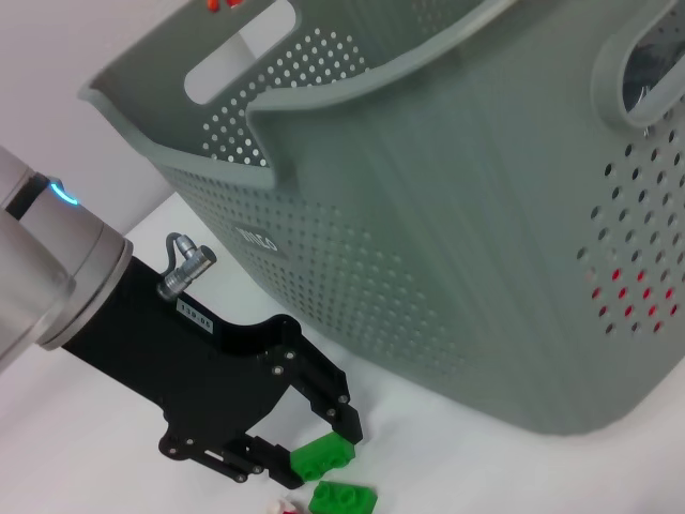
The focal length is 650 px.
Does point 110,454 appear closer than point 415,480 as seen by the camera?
No

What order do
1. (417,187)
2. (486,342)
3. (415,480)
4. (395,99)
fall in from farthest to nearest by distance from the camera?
(415,480)
(486,342)
(417,187)
(395,99)

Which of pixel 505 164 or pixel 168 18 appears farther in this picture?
pixel 168 18

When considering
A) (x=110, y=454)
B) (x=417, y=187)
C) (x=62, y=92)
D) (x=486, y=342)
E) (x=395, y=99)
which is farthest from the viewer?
(x=62, y=92)

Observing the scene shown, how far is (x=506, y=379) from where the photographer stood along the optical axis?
0.861ft

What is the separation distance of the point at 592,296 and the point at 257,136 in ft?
0.442

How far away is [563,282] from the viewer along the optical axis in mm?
226

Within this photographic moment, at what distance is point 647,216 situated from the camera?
0.237m

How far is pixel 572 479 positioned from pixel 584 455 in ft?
0.040

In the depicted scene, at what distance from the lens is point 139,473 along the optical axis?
0.430m

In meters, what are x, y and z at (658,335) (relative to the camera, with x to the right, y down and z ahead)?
(0.129, 0.031, 0.272)

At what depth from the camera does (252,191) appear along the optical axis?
289 millimetres

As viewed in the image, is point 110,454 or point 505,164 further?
point 110,454

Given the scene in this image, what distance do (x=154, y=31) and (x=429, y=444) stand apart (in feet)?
1.100

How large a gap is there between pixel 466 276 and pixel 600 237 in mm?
49

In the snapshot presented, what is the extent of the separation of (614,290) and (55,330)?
0.210 metres

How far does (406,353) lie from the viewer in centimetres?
31.3

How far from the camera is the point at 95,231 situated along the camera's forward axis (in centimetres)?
25.5

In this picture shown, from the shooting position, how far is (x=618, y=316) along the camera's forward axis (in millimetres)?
250

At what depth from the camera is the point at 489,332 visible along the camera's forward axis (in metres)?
0.241

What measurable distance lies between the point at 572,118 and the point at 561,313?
0.235ft

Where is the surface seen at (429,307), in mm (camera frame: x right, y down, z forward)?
(32, 19, 255)

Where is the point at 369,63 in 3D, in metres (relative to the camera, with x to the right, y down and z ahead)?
(0.017, -0.165, 0.546)
